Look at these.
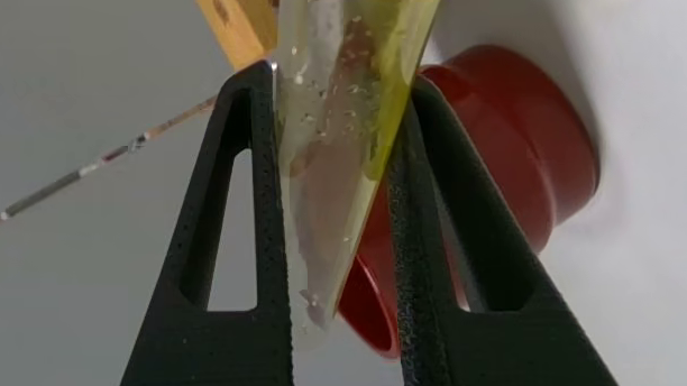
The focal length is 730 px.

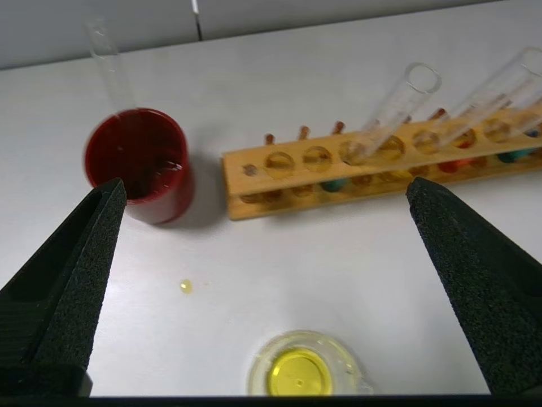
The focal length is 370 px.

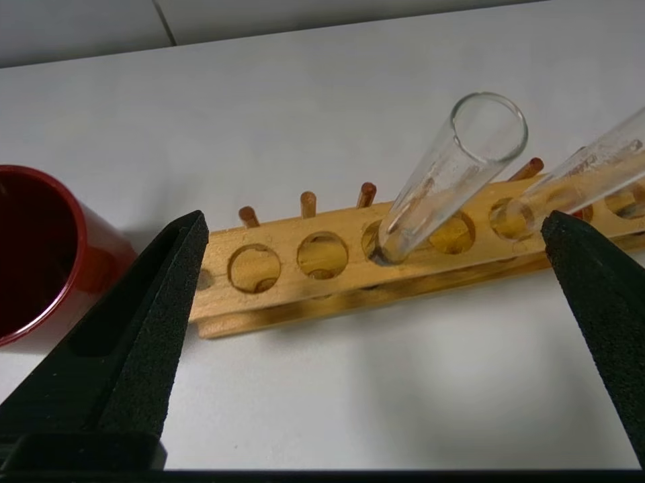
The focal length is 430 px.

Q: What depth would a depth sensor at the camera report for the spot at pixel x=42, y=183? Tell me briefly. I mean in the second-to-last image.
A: Maybe 35.7 cm.
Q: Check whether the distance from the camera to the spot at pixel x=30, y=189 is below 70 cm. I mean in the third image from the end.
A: Yes.
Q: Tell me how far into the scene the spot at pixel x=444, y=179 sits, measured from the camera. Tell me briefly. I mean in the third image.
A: Roughly 10.8 cm from the viewpoint.
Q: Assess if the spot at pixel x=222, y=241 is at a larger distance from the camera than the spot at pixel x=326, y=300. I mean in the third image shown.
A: No.
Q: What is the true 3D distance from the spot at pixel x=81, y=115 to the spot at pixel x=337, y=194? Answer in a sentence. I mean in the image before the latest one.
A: It comes to 28.7 cm.
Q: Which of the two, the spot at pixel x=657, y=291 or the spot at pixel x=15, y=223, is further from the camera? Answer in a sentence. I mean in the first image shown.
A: I'd go with the spot at pixel x=15, y=223.
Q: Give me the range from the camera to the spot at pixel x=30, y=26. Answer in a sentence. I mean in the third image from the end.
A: The camera is 37.9 cm from the spot at pixel x=30, y=26.
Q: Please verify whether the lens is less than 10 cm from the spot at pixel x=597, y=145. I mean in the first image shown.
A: No.
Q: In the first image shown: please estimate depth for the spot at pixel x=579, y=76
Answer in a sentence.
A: I'd say 23.3 cm.
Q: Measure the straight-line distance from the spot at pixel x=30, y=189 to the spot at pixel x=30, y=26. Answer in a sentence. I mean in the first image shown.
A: They're about 9.1 cm apart.
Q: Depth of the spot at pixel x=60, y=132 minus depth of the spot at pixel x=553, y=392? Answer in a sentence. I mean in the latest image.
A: The spot at pixel x=60, y=132 is 5.1 cm farther back.
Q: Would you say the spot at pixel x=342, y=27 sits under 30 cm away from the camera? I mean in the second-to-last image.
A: No.
